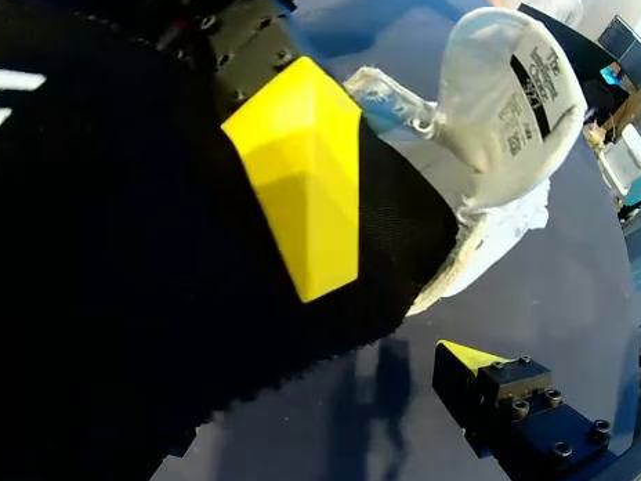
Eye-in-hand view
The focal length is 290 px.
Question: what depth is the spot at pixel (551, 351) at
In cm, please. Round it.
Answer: 19 centimeters.

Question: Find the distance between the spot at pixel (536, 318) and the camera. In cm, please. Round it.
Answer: 20 centimeters.

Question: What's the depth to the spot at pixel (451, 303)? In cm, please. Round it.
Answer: 20 centimeters.

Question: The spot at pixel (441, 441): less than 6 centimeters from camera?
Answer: No.

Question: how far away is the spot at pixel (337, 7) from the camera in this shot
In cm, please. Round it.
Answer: 35 centimeters.

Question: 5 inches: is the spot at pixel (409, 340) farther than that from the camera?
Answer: Yes.

